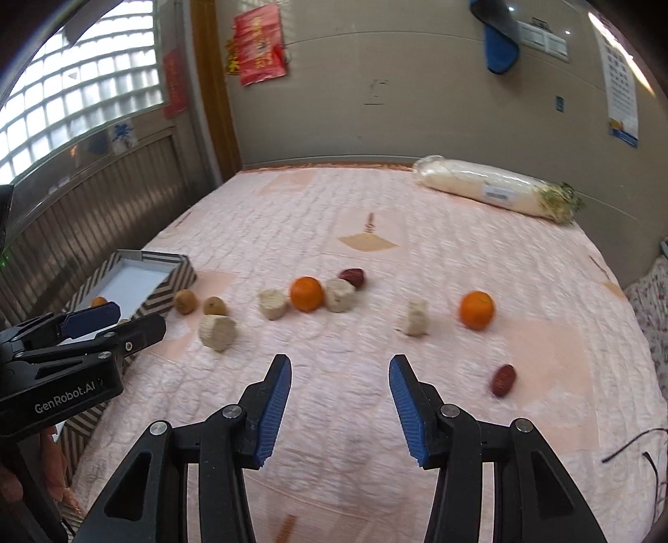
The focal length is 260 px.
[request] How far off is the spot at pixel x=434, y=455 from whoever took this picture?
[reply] 0.060 meters
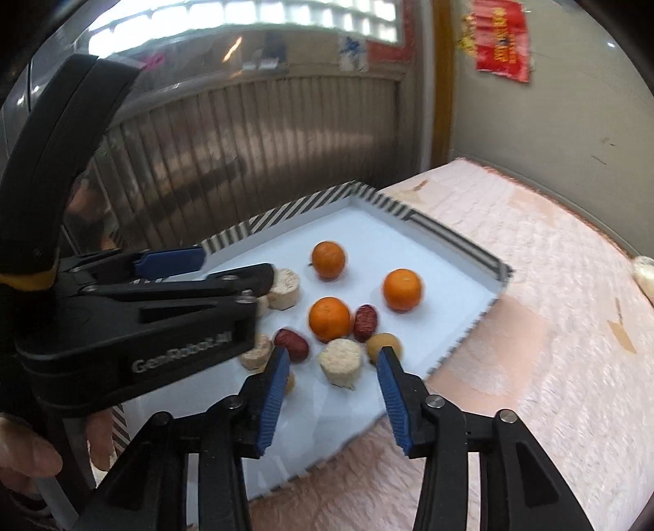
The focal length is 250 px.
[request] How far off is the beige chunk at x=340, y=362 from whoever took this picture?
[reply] 0.155 meters
